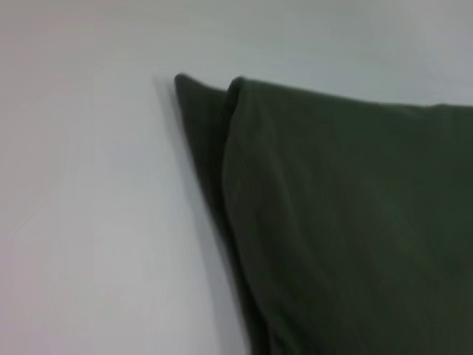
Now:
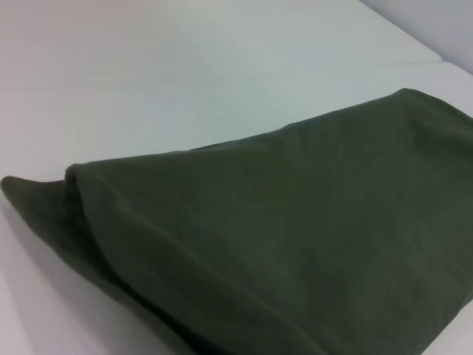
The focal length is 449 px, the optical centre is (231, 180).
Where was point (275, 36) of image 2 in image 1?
[469, 41]
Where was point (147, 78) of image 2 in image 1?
[333, 50]
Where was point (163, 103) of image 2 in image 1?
[343, 81]
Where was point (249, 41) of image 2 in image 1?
[441, 38]
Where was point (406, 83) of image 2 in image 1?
out of view
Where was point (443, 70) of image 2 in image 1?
out of view
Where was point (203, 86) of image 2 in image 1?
[385, 74]
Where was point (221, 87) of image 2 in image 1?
[403, 80]
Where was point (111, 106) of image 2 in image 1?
[294, 71]
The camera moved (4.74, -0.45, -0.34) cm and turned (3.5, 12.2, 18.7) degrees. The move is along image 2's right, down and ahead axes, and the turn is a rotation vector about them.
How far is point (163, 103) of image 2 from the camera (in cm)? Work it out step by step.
Same point in image 1: (343, 81)
Lens distortion: small
Corrected for the turn = (343, 81) rotated by (-3.5, -12.2, -18.7) degrees = (214, 97)
Shift in x = 214 - 163 = 51 px
Pixels from centre = 214 - 231 = -17 px
Depth = (focal length × move right - pixels from centre × move ahead) / shift = (449 × 4.74 - (-17) × (-0.34)) / 51 = (2128.26 - 5.78) / 51 = 2122.48 / 51 = 41.6 cm
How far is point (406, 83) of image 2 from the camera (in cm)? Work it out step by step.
Same point in image 1: out of view, so can't triangulate
Depth by eye ≈ 68.8 cm
